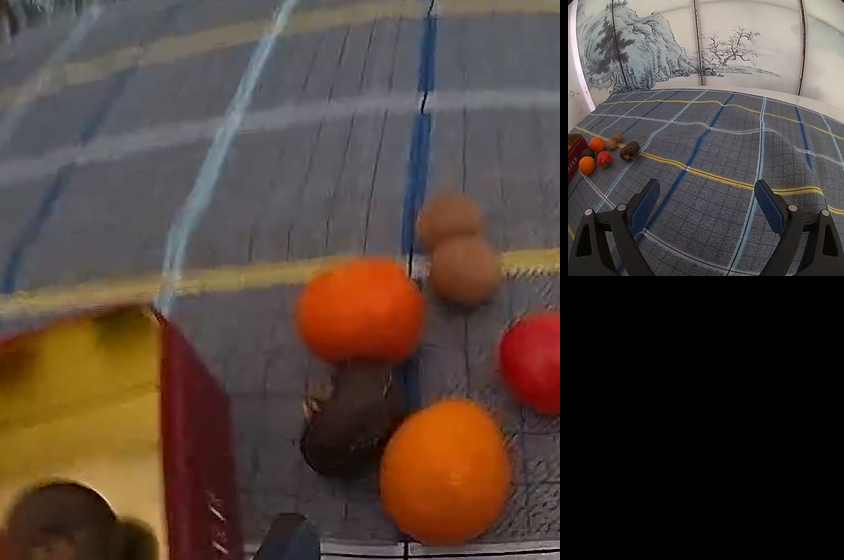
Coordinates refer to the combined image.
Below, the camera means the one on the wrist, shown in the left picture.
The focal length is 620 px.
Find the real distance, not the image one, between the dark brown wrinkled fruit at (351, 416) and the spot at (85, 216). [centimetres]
21 centimetres

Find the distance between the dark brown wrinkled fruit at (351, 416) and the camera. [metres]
0.17 metres

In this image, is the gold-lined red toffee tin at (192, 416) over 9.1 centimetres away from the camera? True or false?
True

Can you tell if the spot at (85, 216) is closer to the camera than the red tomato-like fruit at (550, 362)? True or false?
False

